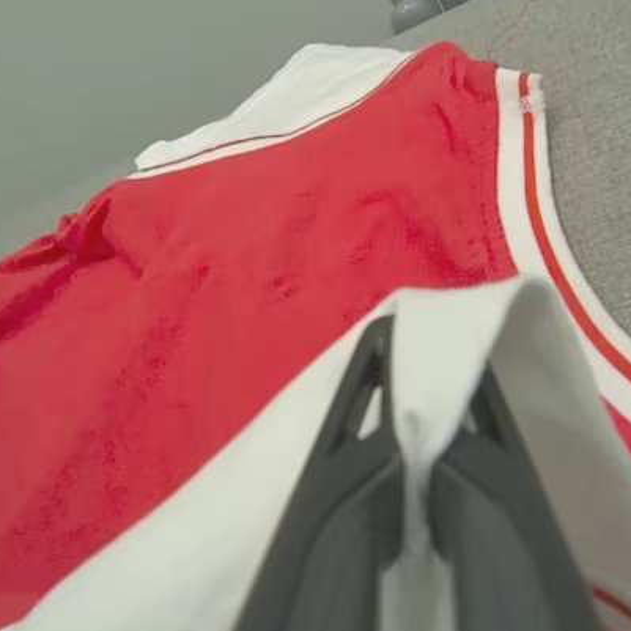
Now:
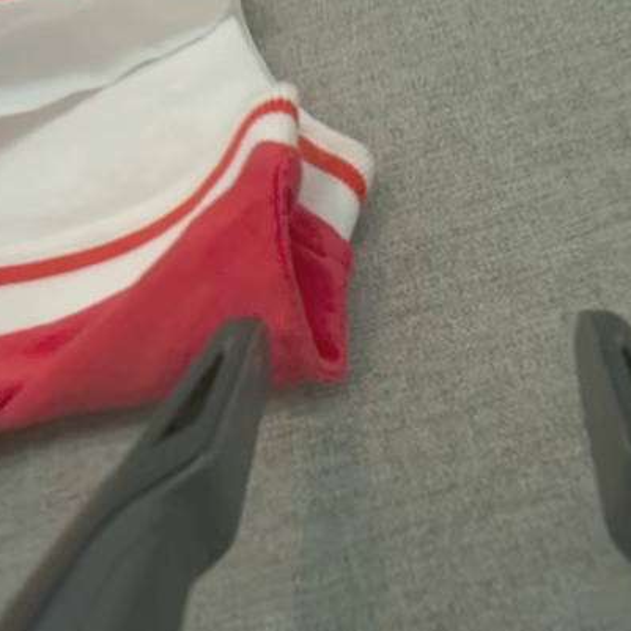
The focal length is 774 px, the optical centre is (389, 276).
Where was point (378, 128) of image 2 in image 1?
out of view
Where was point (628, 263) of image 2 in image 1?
out of view
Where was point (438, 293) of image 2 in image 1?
out of view
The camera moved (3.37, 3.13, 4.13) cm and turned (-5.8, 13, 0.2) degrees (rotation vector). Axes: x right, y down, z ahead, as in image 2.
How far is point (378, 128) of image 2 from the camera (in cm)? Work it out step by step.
Same point in image 1: out of view, so can't triangulate
Depth by eye: about 15.2 cm
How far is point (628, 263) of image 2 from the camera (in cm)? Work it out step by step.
Same point in image 1: out of view, so can't triangulate
Depth by eye: about 12.3 cm
